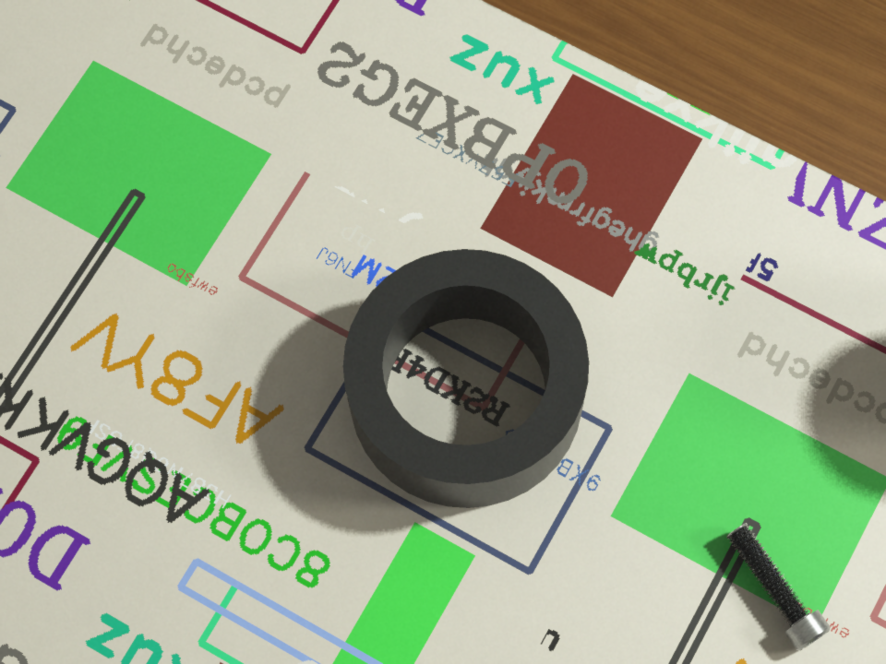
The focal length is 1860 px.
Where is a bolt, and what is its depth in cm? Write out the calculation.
Pixel: (779, 590)
Endpoints: (735, 529), (814, 640)
Span in the image = sqrt((814 - 735)^2 + (640 - 529)^2) = 136 px
True span ≈ 6.1 cm
Distance = focal length * true span / span in the image = 1860 * 6.1 / 136 = 83.4 cm
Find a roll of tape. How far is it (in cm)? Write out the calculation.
Pixel: (454, 298)
Endpoints: (466, 249), (466, 507)
Span in the image = 507 - 249 = 258 px
True span ≈ 12.0 cm
Distance = focal length * true span / span in the image = 1860 * 12.0 / 258 = 86.5 cm
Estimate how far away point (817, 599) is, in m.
0.859
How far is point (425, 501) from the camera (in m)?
0.876
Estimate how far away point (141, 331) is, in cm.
90.4
